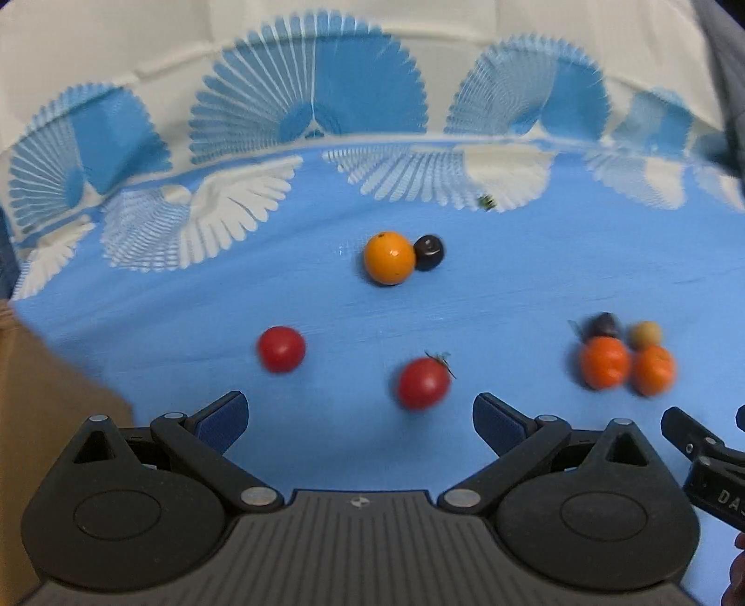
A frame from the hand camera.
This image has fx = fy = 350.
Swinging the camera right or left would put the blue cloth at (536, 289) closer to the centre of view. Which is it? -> right
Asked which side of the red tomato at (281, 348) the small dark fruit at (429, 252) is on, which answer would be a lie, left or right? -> left
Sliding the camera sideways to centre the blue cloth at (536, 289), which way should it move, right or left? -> right
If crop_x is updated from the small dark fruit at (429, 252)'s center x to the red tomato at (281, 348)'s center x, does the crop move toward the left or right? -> left
